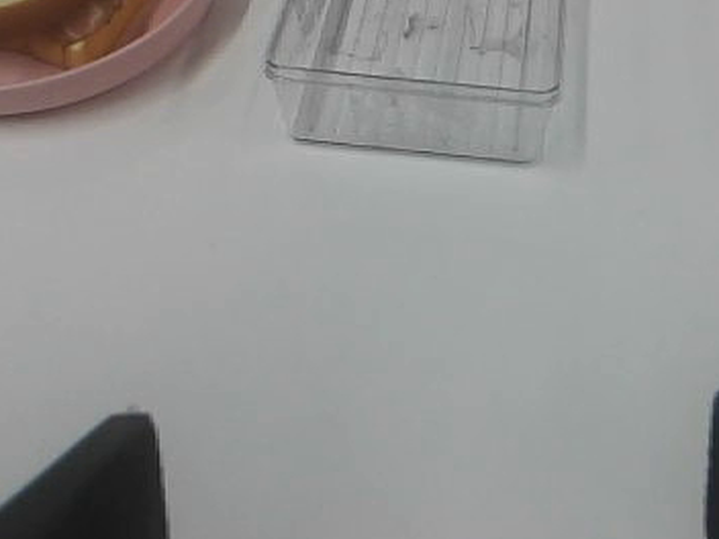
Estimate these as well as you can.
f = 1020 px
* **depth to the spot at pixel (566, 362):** 40.2 cm
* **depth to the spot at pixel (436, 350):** 40.9 cm
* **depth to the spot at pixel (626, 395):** 39.2 cm
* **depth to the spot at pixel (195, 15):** 50.5 cm
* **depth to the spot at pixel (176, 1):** 53.5 cm
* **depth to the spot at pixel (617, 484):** 37.1 cm
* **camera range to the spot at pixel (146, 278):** 43.7 cm
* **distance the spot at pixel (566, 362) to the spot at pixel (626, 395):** 2.6 cm
